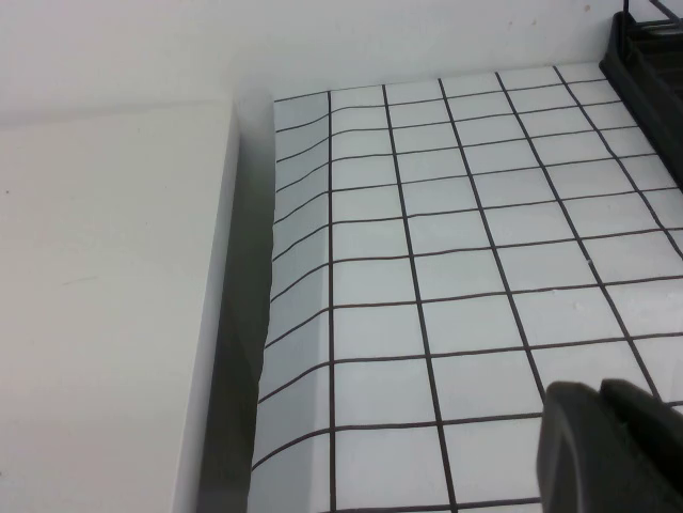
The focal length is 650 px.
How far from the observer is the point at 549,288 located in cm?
38.1

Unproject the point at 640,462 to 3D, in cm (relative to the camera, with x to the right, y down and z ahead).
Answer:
(3.9, 2.6, 8.5)

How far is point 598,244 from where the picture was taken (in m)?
0.406

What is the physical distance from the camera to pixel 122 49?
1.903 ft

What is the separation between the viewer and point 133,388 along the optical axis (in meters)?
0.354

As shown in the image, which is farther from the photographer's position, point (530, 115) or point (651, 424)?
point (530, 115)

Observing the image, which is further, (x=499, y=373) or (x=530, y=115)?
(x=530, y=115)

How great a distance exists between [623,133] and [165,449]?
1.307 feet

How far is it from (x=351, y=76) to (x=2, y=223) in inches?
12.54

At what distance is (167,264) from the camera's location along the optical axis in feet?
1.428

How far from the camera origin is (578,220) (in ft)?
1.395

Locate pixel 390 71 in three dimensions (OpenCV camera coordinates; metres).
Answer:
(0.042, -0.176, 0.597)

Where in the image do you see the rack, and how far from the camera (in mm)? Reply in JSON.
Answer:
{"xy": [648, 65], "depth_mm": 511}

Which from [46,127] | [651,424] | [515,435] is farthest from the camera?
[46,127]

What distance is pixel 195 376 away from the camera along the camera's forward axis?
0.360 meters

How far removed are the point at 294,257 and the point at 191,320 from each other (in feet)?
0.273

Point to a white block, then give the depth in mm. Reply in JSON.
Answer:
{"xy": [107, 310], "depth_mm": 405}

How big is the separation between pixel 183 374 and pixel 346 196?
0.607 feet

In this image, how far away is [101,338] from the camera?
387 millimetres
